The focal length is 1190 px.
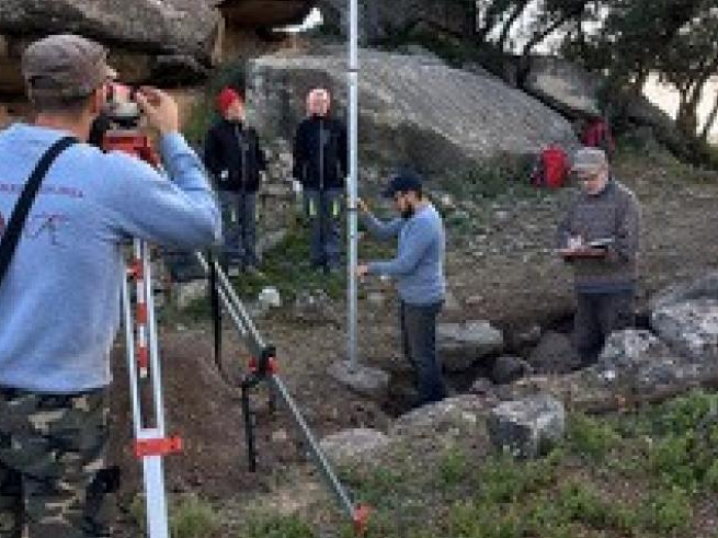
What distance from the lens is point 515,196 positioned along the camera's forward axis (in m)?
15.7

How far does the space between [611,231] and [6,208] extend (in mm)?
5762

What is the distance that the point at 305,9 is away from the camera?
18.9m

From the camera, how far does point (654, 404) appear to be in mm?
6928

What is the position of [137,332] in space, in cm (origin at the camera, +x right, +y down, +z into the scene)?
(-76, 22, 404)

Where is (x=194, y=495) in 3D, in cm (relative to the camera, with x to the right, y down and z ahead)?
(-87, 120, 624)

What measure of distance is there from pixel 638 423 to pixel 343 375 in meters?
3.58

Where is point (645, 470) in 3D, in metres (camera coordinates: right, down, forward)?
(1.45, 1.02, 6.12)

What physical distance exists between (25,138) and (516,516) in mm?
3256

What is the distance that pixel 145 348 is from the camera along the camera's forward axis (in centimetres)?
398

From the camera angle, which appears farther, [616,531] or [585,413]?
[585,413]

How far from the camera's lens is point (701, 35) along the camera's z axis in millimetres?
19402

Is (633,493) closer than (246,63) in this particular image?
Yes

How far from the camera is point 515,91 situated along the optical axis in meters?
18.8

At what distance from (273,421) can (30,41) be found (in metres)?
8.60

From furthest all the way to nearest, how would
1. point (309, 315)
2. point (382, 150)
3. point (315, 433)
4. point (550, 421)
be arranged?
point (382, 150) > point (309, 315) > point (315, 433) > point (550, 421)

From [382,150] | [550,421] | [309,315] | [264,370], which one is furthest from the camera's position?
[382,150]

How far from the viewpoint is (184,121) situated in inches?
642

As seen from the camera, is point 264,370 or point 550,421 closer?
point 264,370

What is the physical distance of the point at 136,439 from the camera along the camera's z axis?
377 cm

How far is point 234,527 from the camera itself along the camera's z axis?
19.4 ft

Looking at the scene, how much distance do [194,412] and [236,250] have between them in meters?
5.45

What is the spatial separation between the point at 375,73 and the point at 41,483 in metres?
13.3
